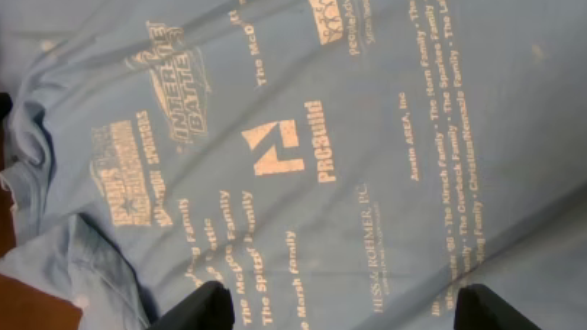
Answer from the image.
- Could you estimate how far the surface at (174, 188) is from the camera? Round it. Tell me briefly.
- The camera sees the surface at (174, 188) at a depth of 16 inches.
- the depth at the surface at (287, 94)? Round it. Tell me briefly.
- Seen from the camera, the surface at (287, 94) lies at a depth of 13 inches.
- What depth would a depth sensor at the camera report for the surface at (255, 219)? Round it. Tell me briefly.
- The distance from the camera to the surface at (255, 219) is 14 inches.
